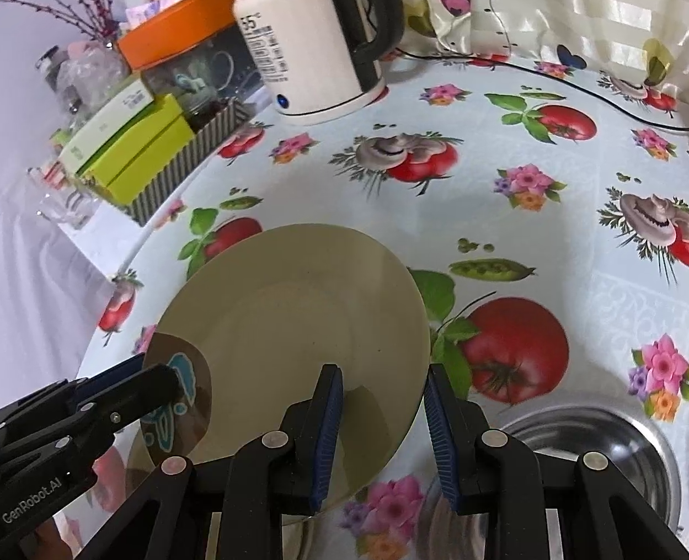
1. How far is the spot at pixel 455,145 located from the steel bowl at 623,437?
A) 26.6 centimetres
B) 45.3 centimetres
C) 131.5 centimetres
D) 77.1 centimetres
A
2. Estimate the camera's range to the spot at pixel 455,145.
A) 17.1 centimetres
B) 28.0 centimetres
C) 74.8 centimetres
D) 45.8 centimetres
B
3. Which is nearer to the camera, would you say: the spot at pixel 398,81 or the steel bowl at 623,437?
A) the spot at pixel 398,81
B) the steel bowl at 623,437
B
